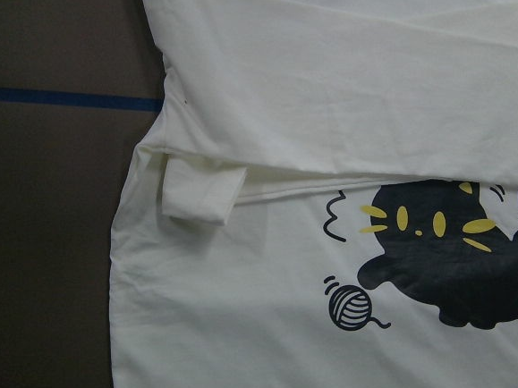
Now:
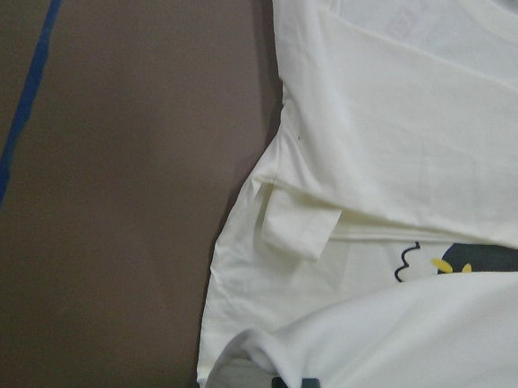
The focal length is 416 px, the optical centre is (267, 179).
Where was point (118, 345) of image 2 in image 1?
out of view
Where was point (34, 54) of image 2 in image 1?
out of view
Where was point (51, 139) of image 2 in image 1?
out of view
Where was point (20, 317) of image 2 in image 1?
out of view
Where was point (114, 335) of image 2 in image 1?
out of view
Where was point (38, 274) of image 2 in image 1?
out of view
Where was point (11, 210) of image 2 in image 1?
out of view
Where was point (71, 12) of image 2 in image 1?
out of view
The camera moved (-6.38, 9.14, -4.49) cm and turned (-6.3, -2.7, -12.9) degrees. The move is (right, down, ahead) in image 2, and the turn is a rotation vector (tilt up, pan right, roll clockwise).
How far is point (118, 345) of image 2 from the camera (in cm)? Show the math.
Match in image 1: out of view, so can't triangulate
Estimated depth ~ 30.3 cm
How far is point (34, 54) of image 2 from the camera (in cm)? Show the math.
Match in image 1: out of view, so can't triangulate
Estimated depth ~ 30.9 cm
